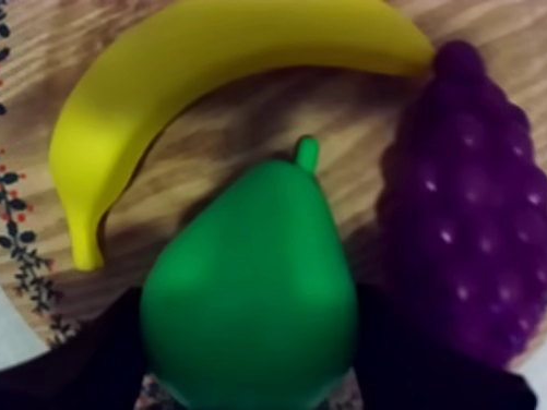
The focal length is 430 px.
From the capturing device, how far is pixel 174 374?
10.5cm

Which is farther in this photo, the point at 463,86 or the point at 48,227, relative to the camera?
the point at 48,227

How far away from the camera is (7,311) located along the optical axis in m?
0.157

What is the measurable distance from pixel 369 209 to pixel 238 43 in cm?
7.7

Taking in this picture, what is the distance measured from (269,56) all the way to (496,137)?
0.242 feet

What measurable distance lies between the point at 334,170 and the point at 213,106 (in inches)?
1.97

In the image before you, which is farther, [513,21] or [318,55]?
[513,21]

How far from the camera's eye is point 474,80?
0.393 ft

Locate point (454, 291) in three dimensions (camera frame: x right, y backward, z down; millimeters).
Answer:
(52, -112, 25)

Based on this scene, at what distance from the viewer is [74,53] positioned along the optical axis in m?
0.142

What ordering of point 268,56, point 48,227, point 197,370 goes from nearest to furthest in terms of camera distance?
point 197,370, point 268,56, point 48,227

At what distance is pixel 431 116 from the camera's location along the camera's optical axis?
126mm

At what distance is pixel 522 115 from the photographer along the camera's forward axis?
0.392ft

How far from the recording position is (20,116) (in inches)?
5.54

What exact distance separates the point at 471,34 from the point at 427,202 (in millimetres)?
82

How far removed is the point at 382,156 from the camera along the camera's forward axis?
0.507 ft

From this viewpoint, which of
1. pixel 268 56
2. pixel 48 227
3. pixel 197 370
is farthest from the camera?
pixel 48 227

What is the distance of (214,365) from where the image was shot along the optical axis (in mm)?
101

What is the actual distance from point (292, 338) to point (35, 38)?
0.143 m

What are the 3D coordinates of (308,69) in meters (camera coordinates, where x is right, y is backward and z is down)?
(0.013, -0.150, -0.050)

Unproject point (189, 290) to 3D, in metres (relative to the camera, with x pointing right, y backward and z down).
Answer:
(-0.021, -0.104, 0.022)

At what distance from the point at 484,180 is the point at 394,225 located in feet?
0.109
